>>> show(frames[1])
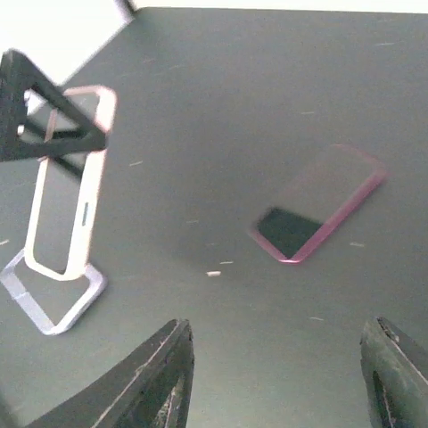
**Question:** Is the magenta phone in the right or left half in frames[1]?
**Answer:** right

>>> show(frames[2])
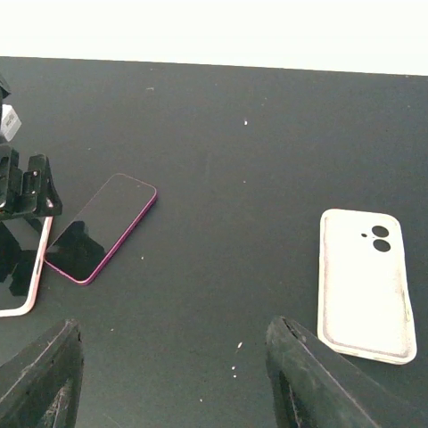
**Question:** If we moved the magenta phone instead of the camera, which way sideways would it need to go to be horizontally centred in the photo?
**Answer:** right

